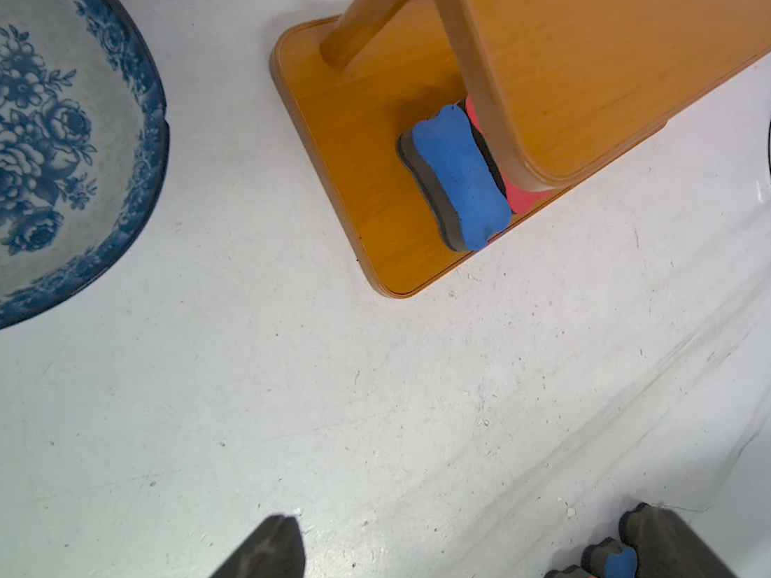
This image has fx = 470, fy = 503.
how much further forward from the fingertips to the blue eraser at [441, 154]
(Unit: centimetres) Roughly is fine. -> 18
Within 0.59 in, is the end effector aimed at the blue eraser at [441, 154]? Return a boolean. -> False
